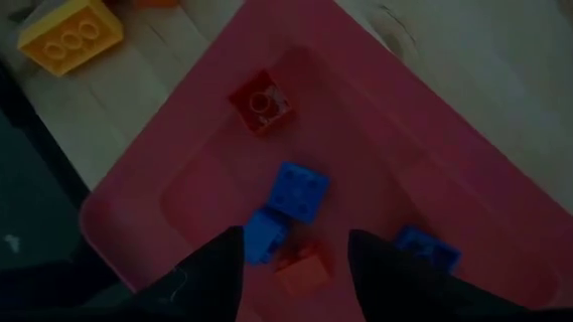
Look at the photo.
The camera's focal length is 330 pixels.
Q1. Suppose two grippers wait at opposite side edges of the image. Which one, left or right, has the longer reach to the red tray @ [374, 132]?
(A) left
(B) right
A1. A

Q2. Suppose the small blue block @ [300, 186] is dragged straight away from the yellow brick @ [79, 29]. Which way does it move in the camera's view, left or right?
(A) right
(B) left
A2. A

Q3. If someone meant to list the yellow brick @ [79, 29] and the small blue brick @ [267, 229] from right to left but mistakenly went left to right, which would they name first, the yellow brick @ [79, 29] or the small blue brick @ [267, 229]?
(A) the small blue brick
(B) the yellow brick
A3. B

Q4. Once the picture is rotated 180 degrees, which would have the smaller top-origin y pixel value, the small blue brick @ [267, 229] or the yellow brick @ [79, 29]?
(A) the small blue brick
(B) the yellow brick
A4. A

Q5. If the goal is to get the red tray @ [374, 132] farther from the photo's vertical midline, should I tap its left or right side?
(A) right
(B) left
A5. B

